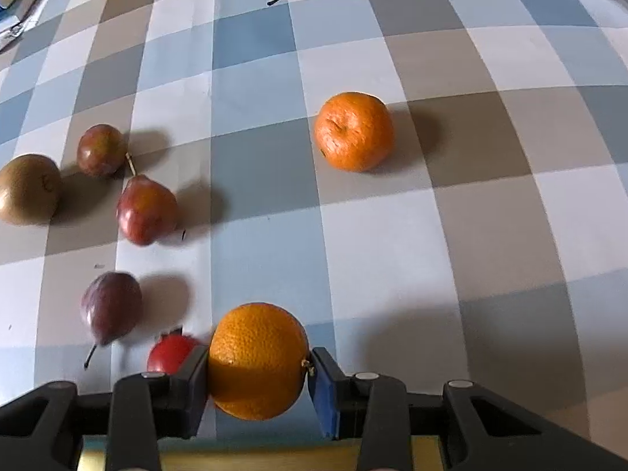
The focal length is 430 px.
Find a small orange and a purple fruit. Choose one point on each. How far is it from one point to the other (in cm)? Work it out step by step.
Small orange: pixel (258, 351), depth ≈ 12.5 cm
Purple fruit: pixel (111, 302), depth ≈ 21.6 cm
Gap in the image plane ≈ 7.8 cm
Depth gap = 21.6 − 12.5 = 9.1 cm
Total distance = √(gap in the image plane² + depth gap²) = √(7.8² + 9.1²) = 12.0 cm
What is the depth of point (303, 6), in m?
0.30
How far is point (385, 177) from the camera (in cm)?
23.2
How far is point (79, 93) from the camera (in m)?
0.33
